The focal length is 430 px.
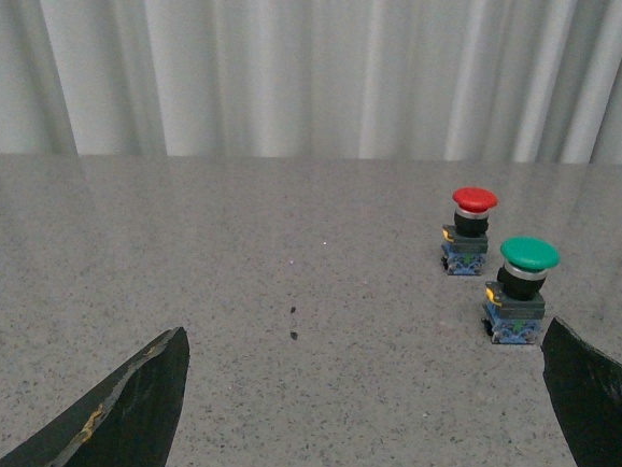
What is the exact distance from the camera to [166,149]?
0.709 m

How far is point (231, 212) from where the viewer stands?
0.524m

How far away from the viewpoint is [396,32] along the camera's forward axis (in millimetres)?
629

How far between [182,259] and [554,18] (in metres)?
0.603

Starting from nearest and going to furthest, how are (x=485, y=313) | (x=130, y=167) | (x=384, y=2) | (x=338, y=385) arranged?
(x=338, y=385) → (x=485, y=313) → (x=384, y=2) → (x=130, y=167)

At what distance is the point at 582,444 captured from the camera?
3.30 inches

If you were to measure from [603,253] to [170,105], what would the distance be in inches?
24.11

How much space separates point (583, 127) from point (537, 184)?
0.156 meters

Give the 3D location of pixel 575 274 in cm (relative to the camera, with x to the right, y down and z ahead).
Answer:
(25.2, 4.0, 40.1)

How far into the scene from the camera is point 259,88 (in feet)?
2.173

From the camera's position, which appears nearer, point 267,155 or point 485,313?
point 485,313

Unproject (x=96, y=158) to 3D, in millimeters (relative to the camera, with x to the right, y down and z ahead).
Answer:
(-349, -121, 705)

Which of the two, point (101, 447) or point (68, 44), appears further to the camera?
point (68, 44)

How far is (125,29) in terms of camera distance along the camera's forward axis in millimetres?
649

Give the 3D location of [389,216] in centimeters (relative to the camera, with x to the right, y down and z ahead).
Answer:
(9.3, -2.0, 51.2)

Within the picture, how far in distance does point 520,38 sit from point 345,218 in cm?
40.3

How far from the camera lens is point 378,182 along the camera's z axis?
0.616m

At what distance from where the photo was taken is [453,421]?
0.257 m

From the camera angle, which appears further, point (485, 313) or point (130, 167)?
point (130, 167)

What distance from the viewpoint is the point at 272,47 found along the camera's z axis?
634mm

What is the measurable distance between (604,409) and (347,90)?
0.642 meters

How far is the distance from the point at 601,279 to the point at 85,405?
45.0 centimetres

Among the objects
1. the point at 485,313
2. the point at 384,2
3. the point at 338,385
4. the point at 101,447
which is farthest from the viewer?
the point at 384,2
